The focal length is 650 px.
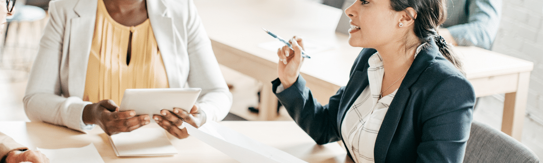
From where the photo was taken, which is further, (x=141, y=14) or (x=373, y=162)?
(x=141, y=14)

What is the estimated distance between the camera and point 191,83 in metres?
2.09

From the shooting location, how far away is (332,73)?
2.43 meters

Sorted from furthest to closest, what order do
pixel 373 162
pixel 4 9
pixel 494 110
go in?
pixel 494 110 > pixel 373 162 > pixel 4 9

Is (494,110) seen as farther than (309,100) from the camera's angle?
Yes

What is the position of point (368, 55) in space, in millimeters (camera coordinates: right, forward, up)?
(253, 1734, 68)

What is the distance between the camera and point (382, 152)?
1.49m

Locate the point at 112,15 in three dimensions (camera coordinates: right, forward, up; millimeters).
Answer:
(-499, 2009, 208)

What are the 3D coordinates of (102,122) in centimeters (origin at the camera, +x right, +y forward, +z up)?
(-43, 166, -11)

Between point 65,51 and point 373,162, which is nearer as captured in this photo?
point 373,162

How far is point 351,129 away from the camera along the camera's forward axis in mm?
1634

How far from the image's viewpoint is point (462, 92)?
1416 mm

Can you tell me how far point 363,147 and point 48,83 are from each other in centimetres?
95

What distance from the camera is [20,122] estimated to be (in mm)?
1758

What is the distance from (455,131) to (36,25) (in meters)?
4.94

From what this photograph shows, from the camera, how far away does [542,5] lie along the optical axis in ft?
11.4

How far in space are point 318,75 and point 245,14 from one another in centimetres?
113

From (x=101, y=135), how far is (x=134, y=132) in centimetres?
9

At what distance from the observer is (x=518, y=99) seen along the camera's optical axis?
8.60ft

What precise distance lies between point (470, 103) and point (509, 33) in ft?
8.25

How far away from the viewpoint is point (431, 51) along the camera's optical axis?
5.00ft

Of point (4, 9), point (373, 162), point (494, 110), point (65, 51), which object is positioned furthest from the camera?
point (494, 110)

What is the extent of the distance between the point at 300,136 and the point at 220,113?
0.29 metres
